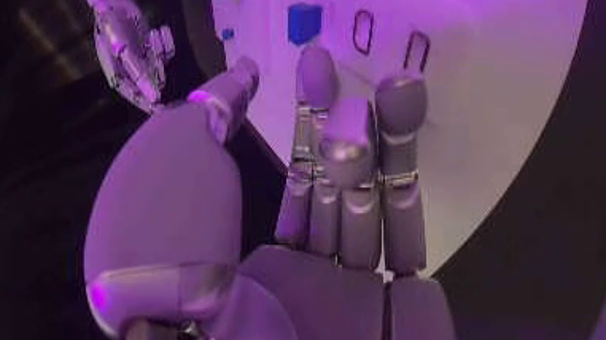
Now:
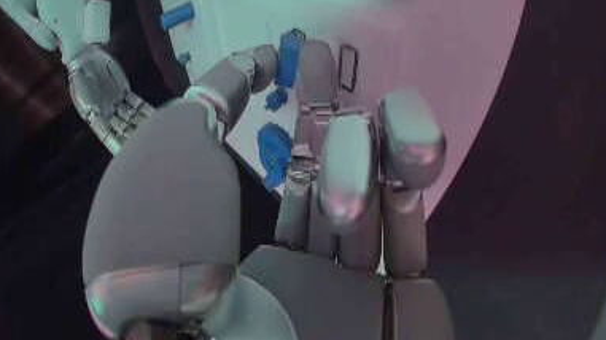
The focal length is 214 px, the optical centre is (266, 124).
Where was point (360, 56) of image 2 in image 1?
[431, 45]
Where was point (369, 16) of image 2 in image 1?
[444, 7]
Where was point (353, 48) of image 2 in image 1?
[425, 36]
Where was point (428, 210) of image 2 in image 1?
[472, 224]
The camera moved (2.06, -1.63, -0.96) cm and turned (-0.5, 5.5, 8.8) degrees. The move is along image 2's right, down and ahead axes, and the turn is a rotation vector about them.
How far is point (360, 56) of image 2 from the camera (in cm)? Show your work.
Match in image 1: (431, 45)
Lens distortion: too large to triangulate
Estimated depth ≈ 10.9 cm
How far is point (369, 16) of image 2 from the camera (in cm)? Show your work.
Match in image 1: (444, 7)
Lens distortion: too large to triangulate
Estimated depth ≈ 9.5 cm
